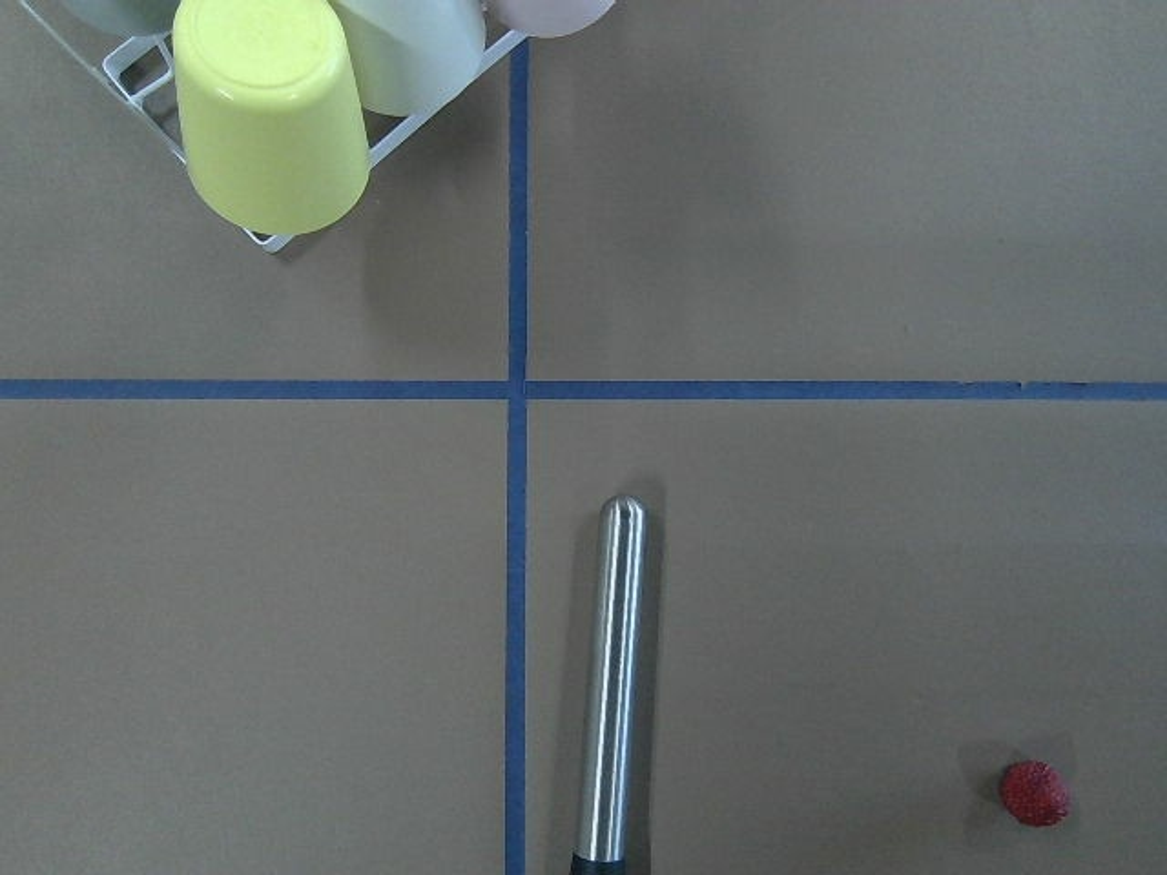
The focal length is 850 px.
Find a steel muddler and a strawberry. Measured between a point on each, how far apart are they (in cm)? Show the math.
Steel muddler: at (613, 691), depth ≈ 41.3 cm
Strawberry: at (1032, 793), depth ≈ 40.8 cm
Offset in the image plane ≈ 20.8 cm
Depth offset = 41.3 - 40.8 = 0.5 cm
Straight-line distance = √(offset in the image plane² + depth offset²) = √(20.8² + 0.5²) = 20.8 cm
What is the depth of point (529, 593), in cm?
43.1
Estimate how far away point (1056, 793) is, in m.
0.407
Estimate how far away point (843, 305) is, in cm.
44.7
